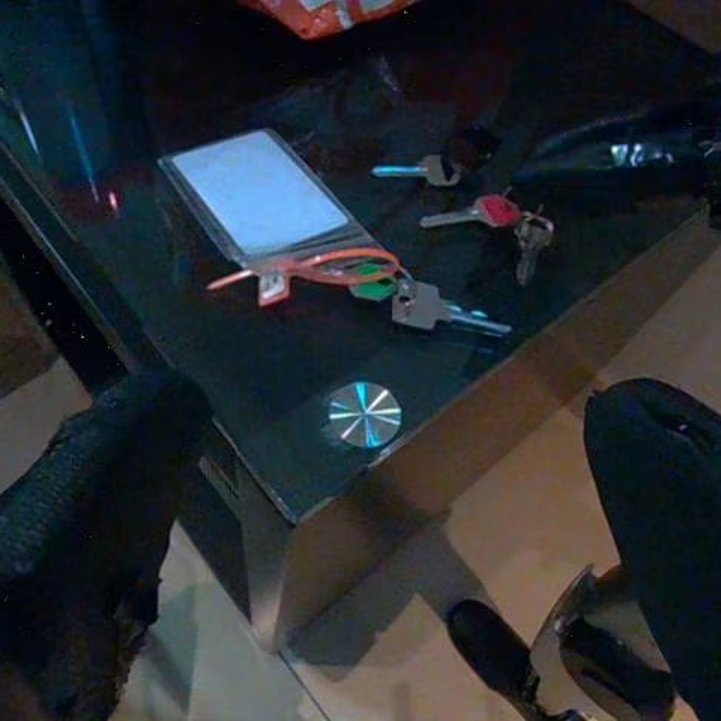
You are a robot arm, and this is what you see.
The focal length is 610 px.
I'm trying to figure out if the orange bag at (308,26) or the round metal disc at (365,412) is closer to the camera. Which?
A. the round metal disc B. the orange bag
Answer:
A. the round metal disc
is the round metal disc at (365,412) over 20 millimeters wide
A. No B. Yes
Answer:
B. Yes
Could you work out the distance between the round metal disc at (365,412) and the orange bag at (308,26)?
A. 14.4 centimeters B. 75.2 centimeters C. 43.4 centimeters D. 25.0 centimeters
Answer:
D. 25.0 centimeters
